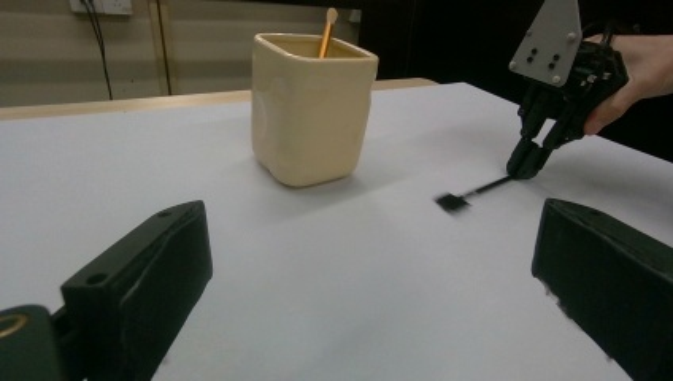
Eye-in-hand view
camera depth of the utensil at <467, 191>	0.33m
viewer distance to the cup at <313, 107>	0.25m
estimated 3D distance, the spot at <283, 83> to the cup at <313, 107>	0.03m
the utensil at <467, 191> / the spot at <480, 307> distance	0.14m
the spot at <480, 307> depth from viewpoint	0.21m
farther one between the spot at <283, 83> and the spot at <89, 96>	the spot at <89, 96>
